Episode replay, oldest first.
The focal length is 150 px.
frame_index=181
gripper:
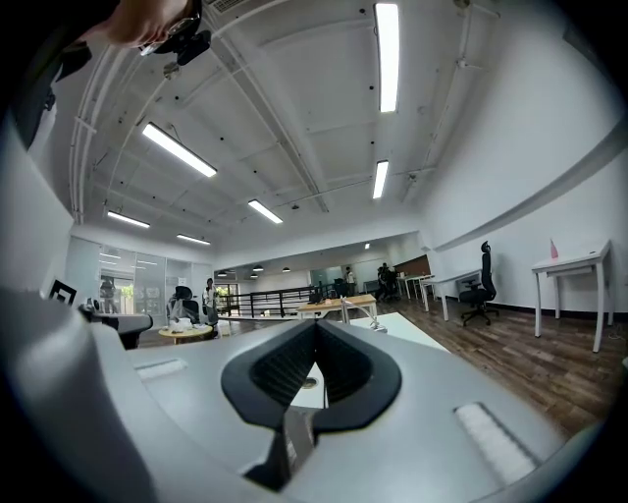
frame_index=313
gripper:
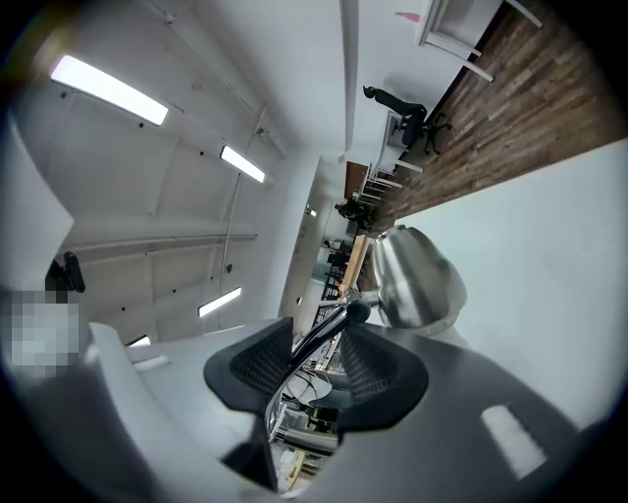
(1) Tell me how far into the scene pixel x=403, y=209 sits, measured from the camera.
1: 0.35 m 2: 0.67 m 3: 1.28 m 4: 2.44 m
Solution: 4: 2.44 m
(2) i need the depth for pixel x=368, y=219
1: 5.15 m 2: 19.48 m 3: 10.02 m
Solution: 1: 5.15 m
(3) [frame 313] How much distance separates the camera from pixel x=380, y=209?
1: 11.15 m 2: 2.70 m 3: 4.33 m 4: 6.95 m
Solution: 3: 4.33 m
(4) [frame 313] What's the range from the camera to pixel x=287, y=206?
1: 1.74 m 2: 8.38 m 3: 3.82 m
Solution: 3: 3.82 m
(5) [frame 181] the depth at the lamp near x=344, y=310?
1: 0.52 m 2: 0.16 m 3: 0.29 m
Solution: 1: 0.52 m
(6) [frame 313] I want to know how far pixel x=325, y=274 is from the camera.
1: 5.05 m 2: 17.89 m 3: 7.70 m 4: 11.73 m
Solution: 1: 5.05 m
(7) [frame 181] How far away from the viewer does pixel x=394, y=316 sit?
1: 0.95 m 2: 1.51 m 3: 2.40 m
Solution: 1: 0.95 m
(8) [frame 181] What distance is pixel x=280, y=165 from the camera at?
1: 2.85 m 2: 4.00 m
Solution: 1: 2.85 m
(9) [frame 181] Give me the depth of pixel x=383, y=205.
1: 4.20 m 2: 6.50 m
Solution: 1: 4.20 m
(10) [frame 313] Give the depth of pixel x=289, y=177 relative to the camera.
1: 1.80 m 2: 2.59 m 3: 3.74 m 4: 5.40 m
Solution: 3: 3.74 m
